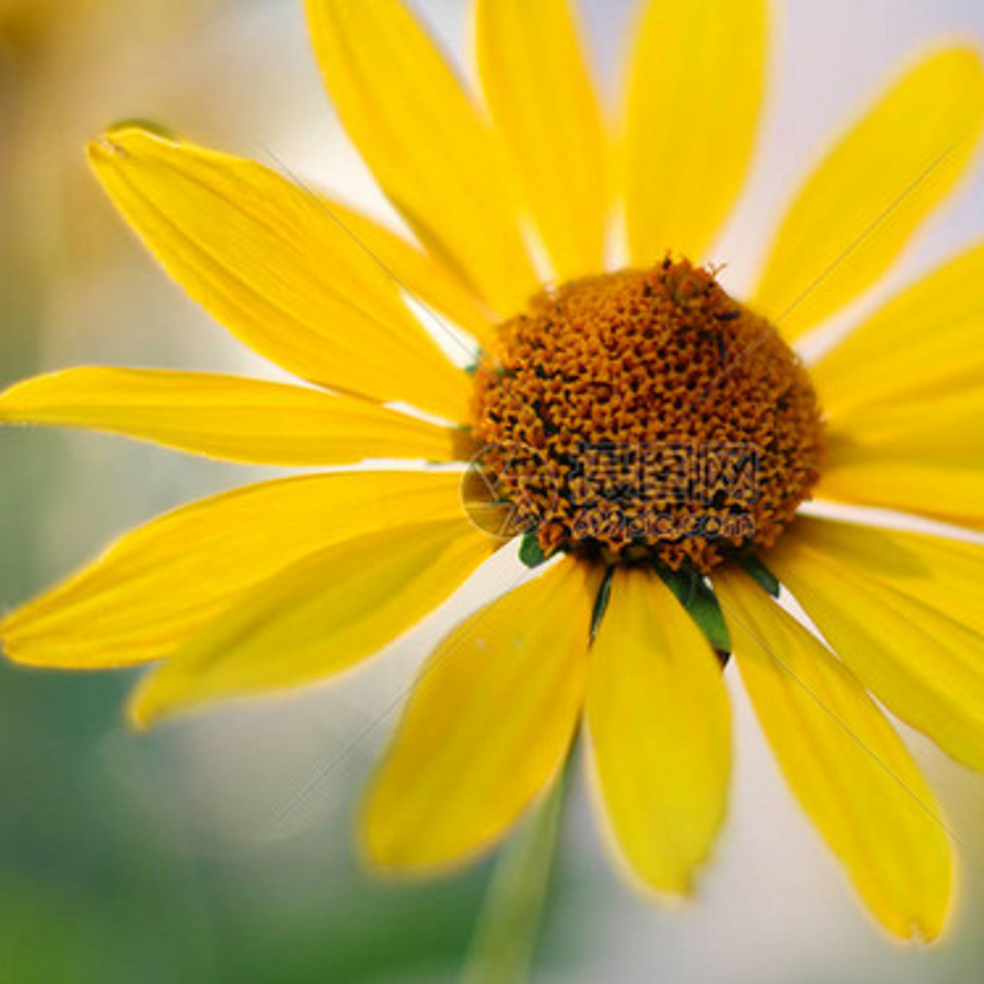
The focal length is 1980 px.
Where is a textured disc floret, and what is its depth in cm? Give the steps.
Position in the image: (645, 419)
Edge pixels: (477, 390), (819, 451)
Size in pixels = √((819 − 477)² + (451 − 390)²) = 347 px
Actual size ≈ 1.9 cm
Distance from the camera = focal length × actual size / size in pixels = 1980 × 1.9 / 347 = 10.8 cm
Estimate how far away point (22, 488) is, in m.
0.140
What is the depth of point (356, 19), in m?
0.106
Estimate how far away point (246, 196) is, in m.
0.099
